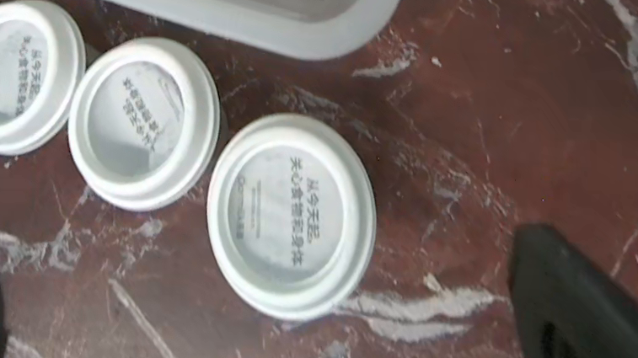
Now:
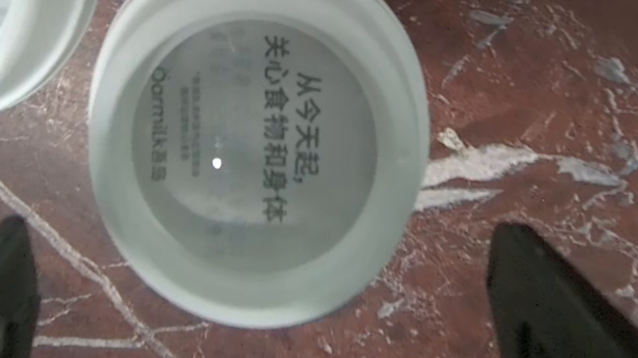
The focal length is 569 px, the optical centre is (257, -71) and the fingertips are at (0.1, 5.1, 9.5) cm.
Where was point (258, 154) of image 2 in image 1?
[288, 225]
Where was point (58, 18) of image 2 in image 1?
[197, 149]
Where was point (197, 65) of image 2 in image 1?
[259, 175]
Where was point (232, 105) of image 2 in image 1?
[276, 197]
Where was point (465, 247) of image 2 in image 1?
out of view
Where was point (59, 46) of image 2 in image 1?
[196, 165]
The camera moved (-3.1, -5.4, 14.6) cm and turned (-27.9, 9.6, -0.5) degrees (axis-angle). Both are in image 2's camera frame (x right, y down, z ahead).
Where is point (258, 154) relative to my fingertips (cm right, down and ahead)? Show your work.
In image 1: (288, 225)
Lens distortion: small, but non-square pixels can throw off triangulation
Depth ≈ 12.1 cm
Right of the camera ≈ 0.0 cm
Down from the camera ≈ 4.5 cm
From the fingertips = (right, down, depth) - fingertips = (0.0, 4.5, 12.1) - (0.1, 5.1, 9.5) = (-0.1, -0.6, 2.6) cm
Is that point where the fingertips would close? no
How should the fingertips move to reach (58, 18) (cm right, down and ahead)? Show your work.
In image 1: (197, 149)
Lens distortion: small, but non-square pixels can throw off triangulation
Depth ≈ 11.5 cm
Right of the camera = (x - centre x) * depth / focal length = (58 - 257) * 11.5 / 569 = -4.0 cm
Down from the camera = (y - centre y) * depth / focal length = (18 - (-71)) * 11.5 / 569 = 1.8 cm
From the fingertips = (right, down, depth) - fingertips = (-4.0, 1.8, 11.5) - (0.1, 5.1, 9.5) = (-4.1, -3.3, 2.0) cm
Is that point where the fingertips would close? no
